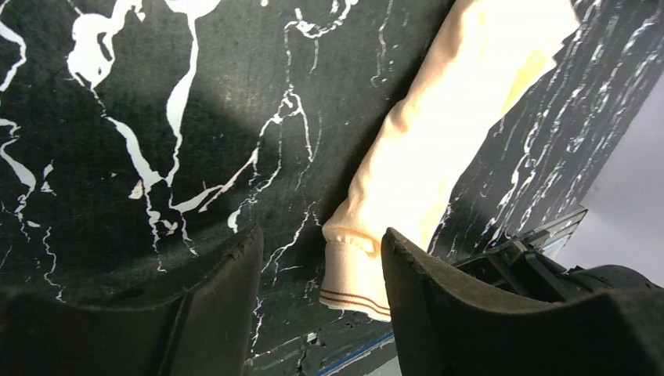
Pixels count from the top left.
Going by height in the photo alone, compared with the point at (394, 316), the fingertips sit higher.
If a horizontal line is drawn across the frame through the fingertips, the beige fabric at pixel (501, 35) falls above it.
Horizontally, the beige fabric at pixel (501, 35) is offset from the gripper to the right.
